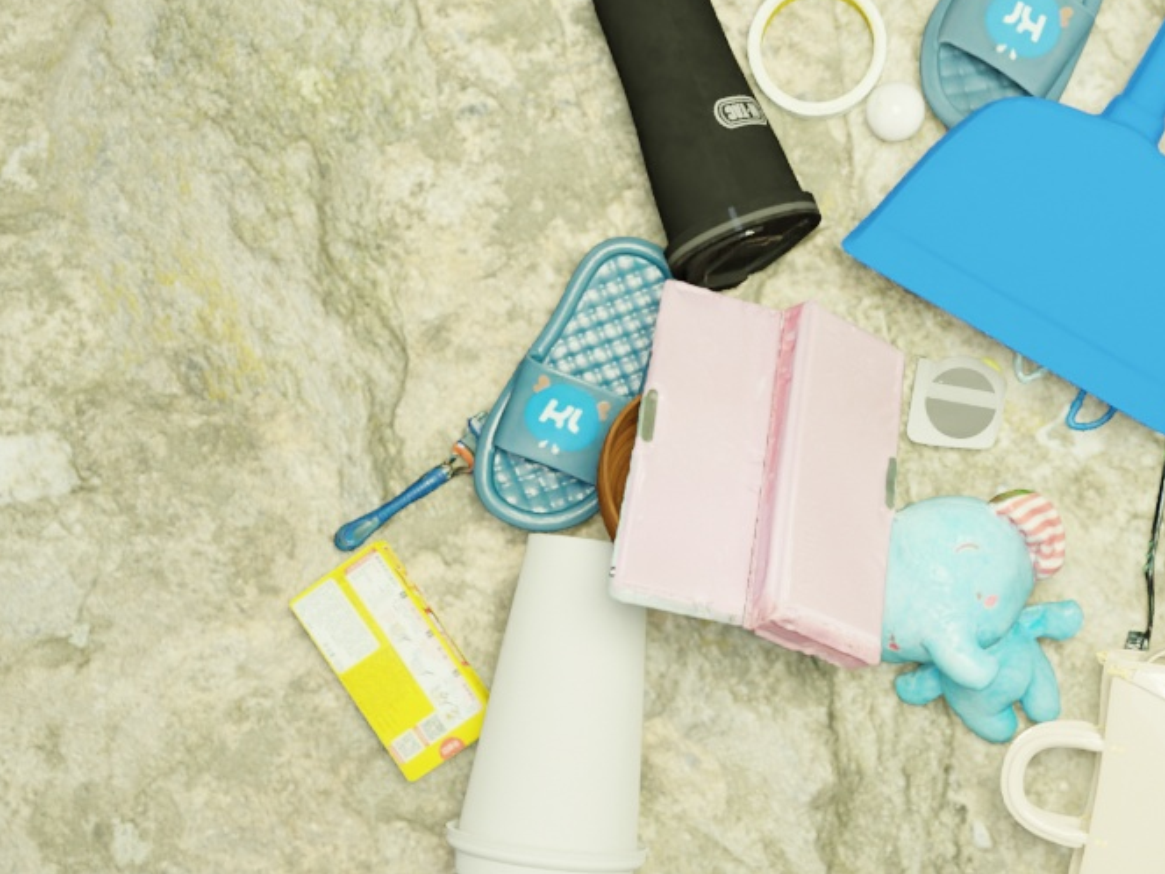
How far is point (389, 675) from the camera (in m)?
1.095
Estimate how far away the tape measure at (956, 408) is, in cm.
108.8
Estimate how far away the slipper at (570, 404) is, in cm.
107.8
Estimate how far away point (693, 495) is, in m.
0.994
